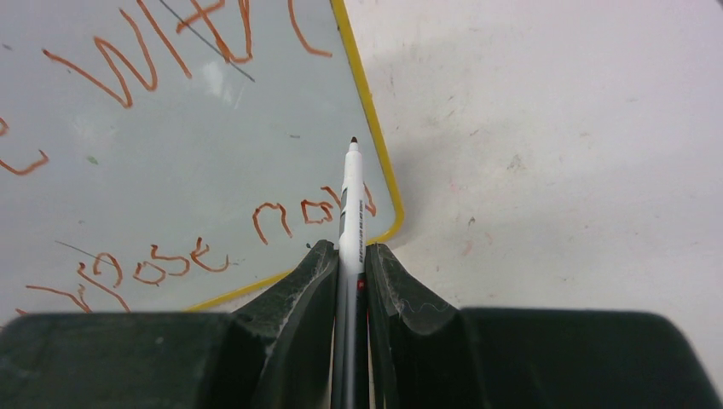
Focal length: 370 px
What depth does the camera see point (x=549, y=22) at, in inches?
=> 12.3 inches
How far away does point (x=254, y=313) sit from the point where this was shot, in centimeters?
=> 7.5 centimeters
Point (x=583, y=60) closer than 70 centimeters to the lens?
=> yes
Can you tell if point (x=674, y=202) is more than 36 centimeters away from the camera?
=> no
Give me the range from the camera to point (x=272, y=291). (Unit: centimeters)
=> 9.2 centimeters
